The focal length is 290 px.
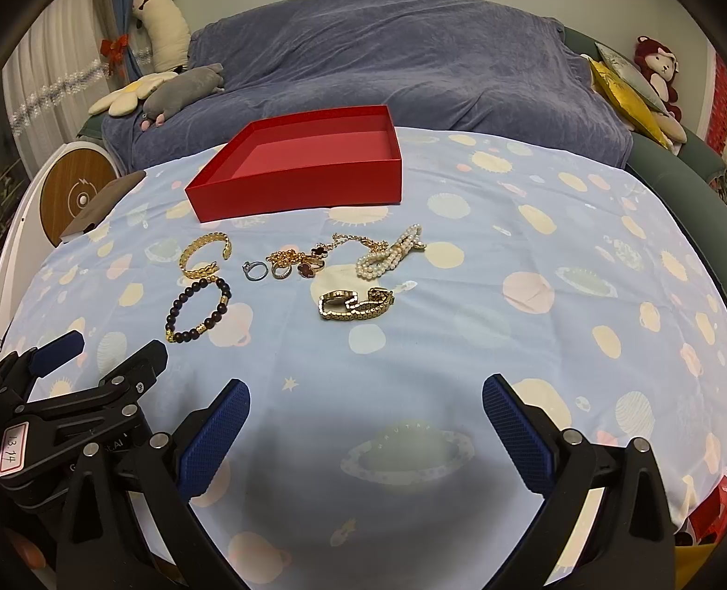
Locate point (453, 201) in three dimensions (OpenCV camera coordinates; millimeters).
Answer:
(98, -103, 291)

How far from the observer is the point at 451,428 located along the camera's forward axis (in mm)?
148

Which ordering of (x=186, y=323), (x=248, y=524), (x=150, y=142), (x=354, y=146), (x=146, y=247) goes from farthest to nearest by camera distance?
(x=150, y=142)
(x=354, y=146)
(x=146, y=247)
(x=186, y=323)
(x=248, y=524)

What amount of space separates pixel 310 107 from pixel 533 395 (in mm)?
945

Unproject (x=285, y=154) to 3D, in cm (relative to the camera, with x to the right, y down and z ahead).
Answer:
(-12.2, -22.1, 39.9)

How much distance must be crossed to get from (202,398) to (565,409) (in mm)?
244

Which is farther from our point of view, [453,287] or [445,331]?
[453,287]

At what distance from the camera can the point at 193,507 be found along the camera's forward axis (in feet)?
0.377

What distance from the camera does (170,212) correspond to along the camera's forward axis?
32.4 centimetres

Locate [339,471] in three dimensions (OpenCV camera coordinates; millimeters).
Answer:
(-13, 98, 136)

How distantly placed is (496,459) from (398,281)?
146mm

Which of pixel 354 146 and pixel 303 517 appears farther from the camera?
pixel 354 146

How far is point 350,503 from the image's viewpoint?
12.4 cm

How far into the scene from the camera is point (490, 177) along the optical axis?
0.324 m

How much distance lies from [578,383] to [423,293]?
0.137m

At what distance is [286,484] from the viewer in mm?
131

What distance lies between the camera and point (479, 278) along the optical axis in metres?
0.219

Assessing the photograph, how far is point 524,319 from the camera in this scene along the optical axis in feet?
0.624

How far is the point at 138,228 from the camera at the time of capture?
310 mm

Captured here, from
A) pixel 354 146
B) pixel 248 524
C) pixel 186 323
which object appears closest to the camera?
pixel 248 524

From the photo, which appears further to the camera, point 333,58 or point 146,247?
point 333,58

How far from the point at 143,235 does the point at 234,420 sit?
1.137 feet

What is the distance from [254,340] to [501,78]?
1261 millimetres
